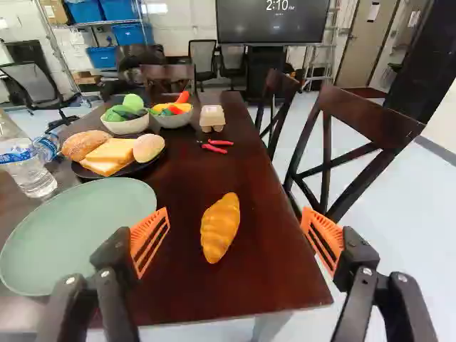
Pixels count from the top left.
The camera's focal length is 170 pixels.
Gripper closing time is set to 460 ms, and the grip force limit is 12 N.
teleop here, will the croissant near (219, 229) fit between the pads at 4.3 cm open? True or false?
Answer: false
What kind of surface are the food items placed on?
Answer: They are on a dark brown wooden table.
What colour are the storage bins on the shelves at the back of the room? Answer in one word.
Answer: Blue
How long is the croissant near (219, 229), as best you can tell (cm)? Answer in a sentence.
Answer: Taking its longest dimension, the croissant near (219, 229) measures about 10.6 cm.
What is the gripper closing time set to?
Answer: 460 ms
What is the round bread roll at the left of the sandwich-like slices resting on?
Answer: A black plate
